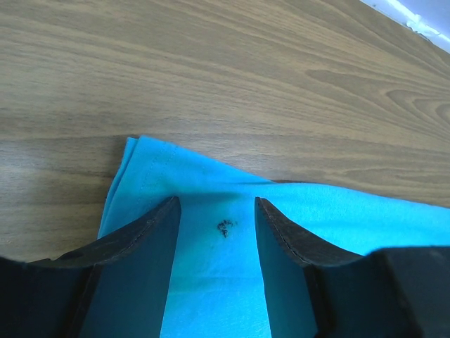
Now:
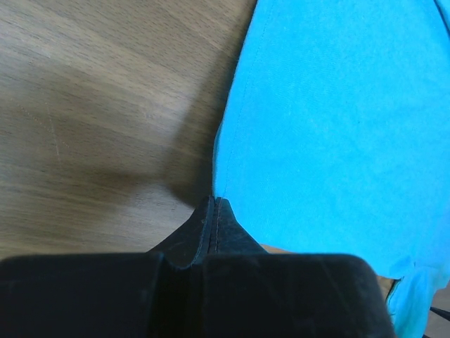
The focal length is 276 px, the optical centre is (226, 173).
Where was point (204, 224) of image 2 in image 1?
on the gripper
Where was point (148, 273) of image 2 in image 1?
on the gripper
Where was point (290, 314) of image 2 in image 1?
on the gripper
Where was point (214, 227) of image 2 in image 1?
on the gripper
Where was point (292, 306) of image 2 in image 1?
on the gripper
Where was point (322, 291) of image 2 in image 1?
on the gripper
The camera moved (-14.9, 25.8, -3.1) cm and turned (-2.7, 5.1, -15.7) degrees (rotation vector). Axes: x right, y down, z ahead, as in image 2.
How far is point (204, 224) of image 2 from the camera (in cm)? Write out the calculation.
Same point in image 1: it moves with the camera, so can't triangulate
Estimated depth: about 10.2 cm
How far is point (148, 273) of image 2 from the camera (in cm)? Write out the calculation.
Same point in image 1: it moves with the camera, so can't triangulate
Estimated depth: about 3.5 cm
